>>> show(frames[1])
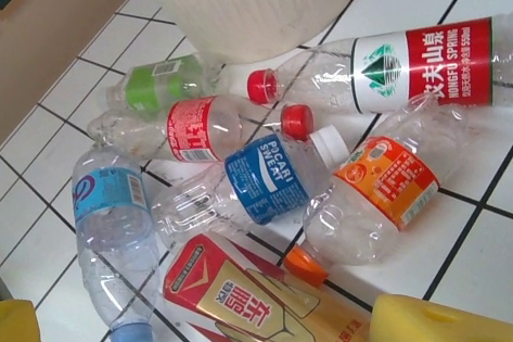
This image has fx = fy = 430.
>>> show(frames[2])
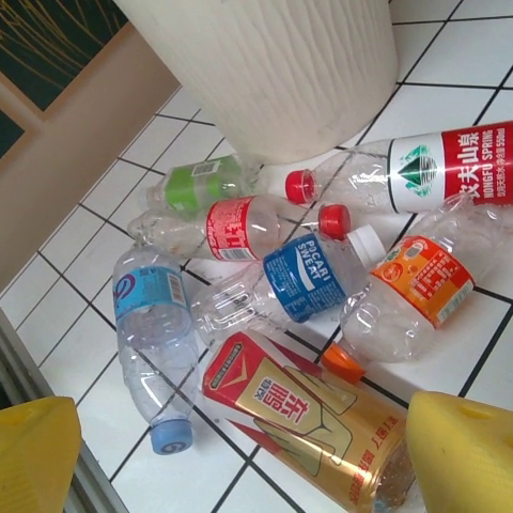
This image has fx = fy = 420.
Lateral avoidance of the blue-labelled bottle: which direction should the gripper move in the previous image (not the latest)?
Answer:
right
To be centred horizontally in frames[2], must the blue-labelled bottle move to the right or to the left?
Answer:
right
